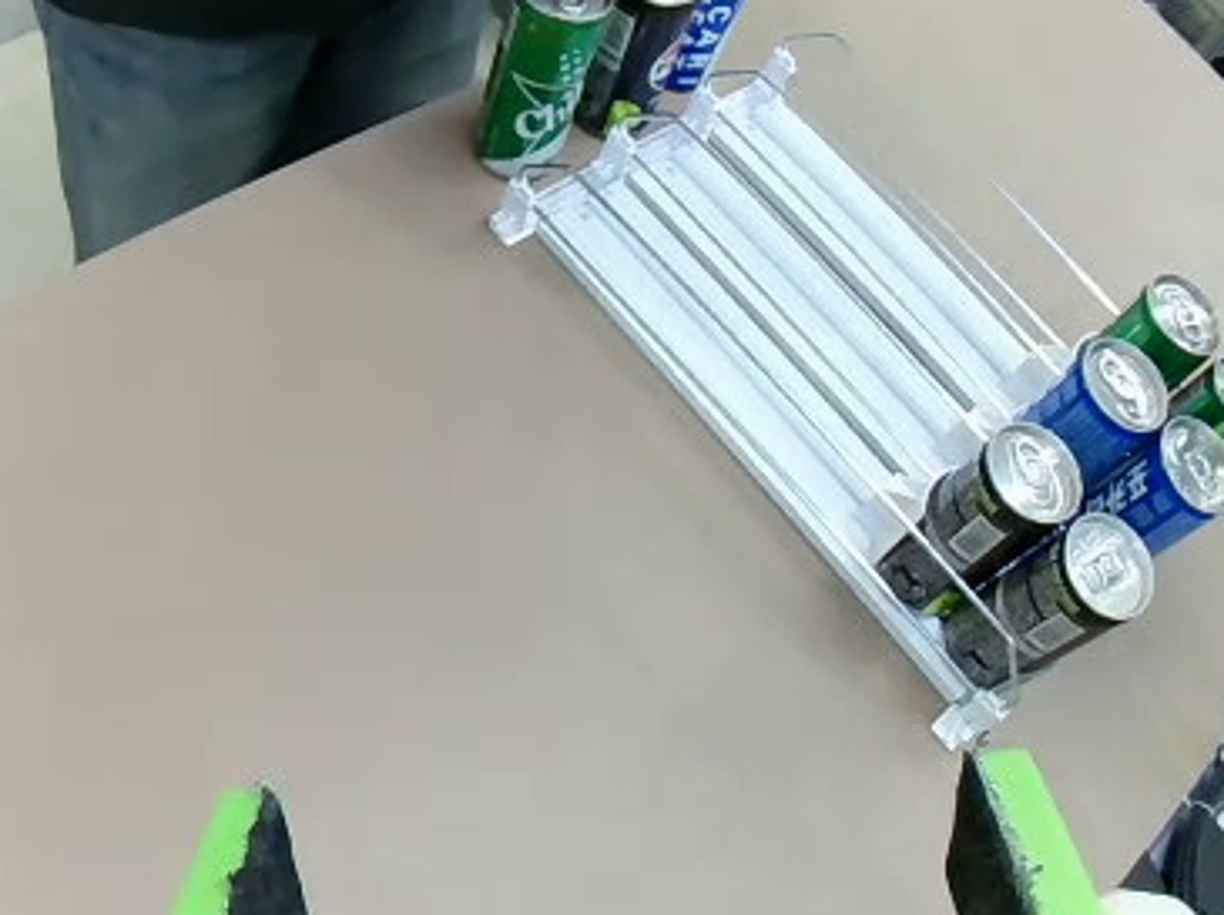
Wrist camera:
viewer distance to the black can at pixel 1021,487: 0.518 m
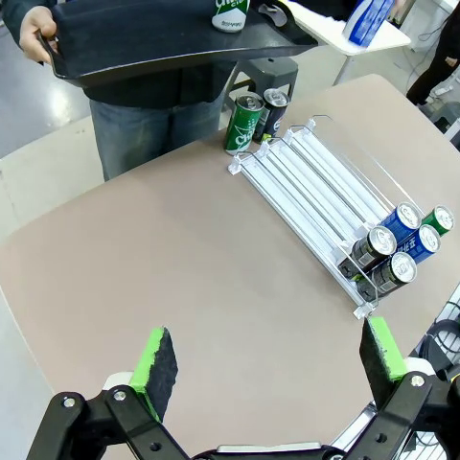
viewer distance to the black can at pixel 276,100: 0.641 m
